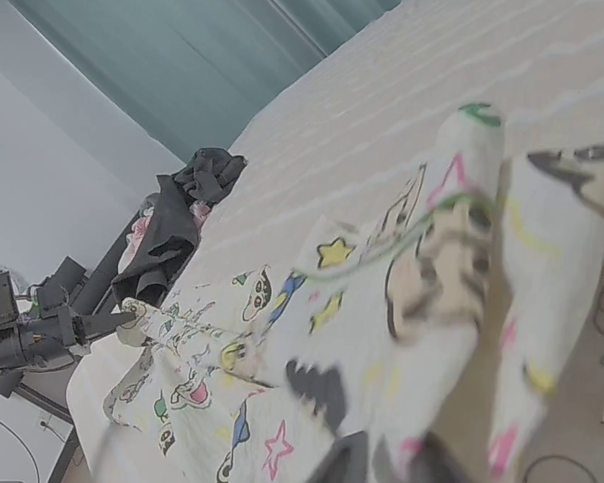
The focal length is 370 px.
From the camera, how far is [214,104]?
229.8 cm

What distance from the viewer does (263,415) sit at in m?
0.182

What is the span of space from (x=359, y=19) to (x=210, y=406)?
1691 mm

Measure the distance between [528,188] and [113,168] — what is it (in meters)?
3.063

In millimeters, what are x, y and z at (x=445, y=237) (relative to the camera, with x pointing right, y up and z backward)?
(36, 1, -90)

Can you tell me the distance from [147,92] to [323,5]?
59.06 inches

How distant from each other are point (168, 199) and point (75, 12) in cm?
220.5

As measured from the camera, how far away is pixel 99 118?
2653 millimetres

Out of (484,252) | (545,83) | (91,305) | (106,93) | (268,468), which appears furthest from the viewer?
(106,93)

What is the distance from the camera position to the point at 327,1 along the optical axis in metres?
1.490

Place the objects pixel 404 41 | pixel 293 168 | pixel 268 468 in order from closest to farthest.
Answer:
pixel 268 468, pixel 293 168, pixel 404 41

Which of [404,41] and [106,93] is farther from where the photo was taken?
[106,93]

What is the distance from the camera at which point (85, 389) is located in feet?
2.640

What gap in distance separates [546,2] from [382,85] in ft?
0.840

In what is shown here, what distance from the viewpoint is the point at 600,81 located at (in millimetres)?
166

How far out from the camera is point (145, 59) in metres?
2.223

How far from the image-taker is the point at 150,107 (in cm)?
259.0

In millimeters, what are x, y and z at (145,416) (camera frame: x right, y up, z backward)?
(-170, -180, -366)

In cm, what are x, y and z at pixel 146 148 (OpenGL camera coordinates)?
(-122.7, 71.1, -283.9)

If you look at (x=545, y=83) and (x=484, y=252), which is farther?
(x=545, y=83)

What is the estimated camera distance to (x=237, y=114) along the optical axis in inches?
90.03

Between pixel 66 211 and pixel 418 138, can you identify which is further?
pixel 66 211

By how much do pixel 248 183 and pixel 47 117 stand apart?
2.573 m
